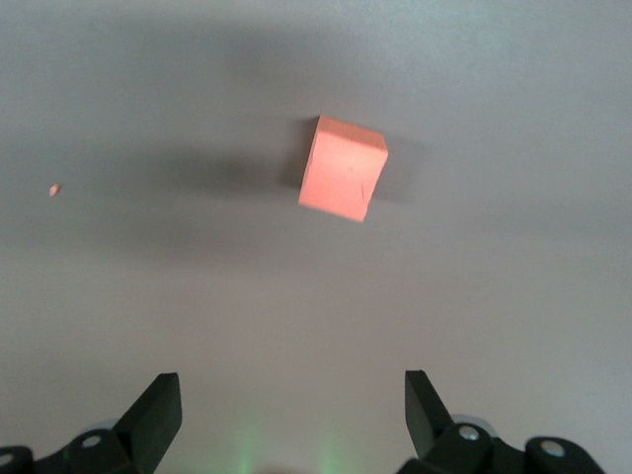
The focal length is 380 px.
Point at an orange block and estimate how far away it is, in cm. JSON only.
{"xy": [343, 180], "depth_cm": 31.2}
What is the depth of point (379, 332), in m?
0.465
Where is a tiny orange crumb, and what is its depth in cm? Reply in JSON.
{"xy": [54, 191], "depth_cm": 39.7}
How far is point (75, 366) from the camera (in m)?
0.528
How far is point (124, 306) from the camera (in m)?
0.469
